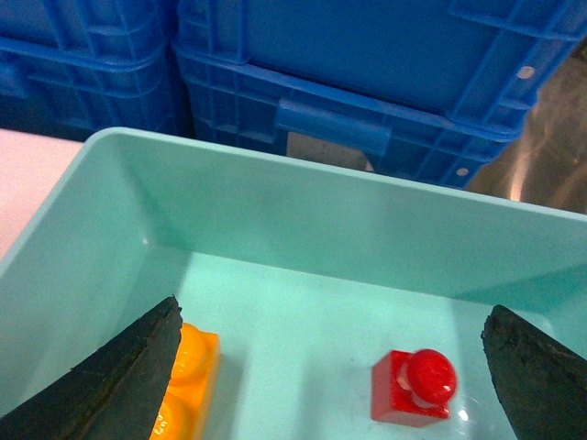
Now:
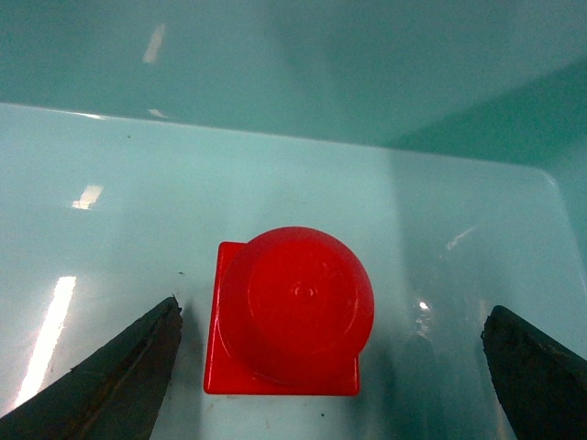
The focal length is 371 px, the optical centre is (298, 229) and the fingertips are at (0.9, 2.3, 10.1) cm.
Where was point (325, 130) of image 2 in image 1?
[416, 286]
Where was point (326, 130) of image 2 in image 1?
[417, 286]
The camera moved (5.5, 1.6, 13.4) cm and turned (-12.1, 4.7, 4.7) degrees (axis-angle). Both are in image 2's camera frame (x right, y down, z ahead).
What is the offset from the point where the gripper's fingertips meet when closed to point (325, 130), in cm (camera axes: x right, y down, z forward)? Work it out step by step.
Same point in image 1: (416, 286)
Lens distortion: small
Corrected for the turn = (416, 286) rotated by (12.1, -4.7, -4.7) degrees = (383, 199)
Parallax in y = 199 − 130 = 69 px
Pixels from centre = 199 − 229 = -30 px
Depth = (focal length × move down − pixels from centre × move ahead) / parallax = (371 × 1.6 − (-30) × 13.4) / 69 = (593.6 − (-402)) / 69 = 995.6 / 69 = 14.4 cm
Right of the camera = (x − centre x) × depth / focal length = (325 − 298) × 14.4 / 371 = 1.0 cm
Down from the camera = (y − centre y) × depth / focal length = (130 − 229) × 14.4 / 371 = -3.8 cm
From the fingertips = (right, down, depth) − fingertips = (1.0, -3.8, 14.4) − (0.9, 2.3, 10.1) = (0.1, -6.1, 4.3) cm
Between the fingers? no
